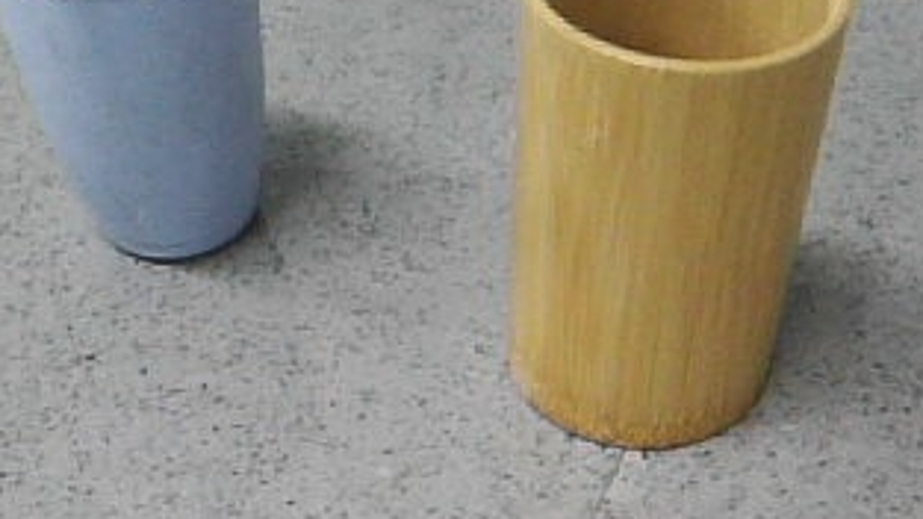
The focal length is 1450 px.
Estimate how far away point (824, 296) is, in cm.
47.3
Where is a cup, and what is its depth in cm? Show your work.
Location: (134, 48)
Edges: (21, 68), (261, 46)
Span in the image = sqrt((261 - 21)**2 + (68 - 46)**2) = 241 px
Physical span ~ 6.9 cm
Depth = focal length * physical span / span in the image = 1450 * 6.9 / 241 = 41.5 cm
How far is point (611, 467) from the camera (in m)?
0.422
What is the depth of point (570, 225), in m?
0.376
